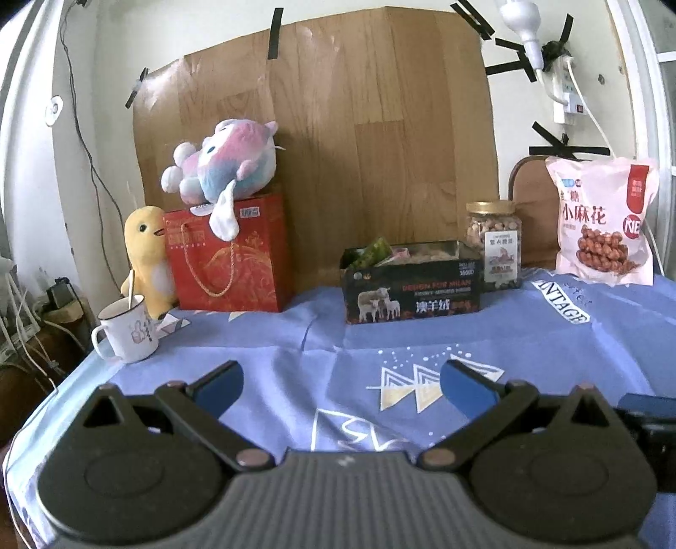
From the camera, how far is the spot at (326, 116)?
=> around 508 mm
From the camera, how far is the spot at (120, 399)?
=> around 71 mm
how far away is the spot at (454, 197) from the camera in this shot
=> around 551 mm
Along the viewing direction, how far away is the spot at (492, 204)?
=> around 469 mm
